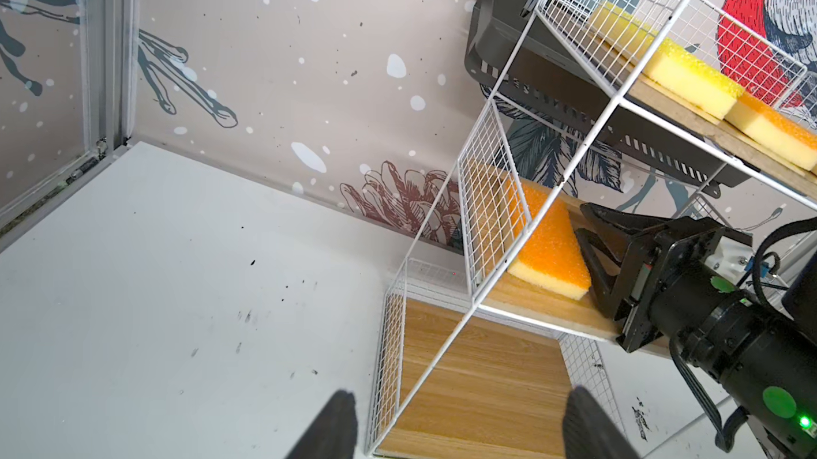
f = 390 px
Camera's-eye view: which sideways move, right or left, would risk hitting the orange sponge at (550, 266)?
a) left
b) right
b
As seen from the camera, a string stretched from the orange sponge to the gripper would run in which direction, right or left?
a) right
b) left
b
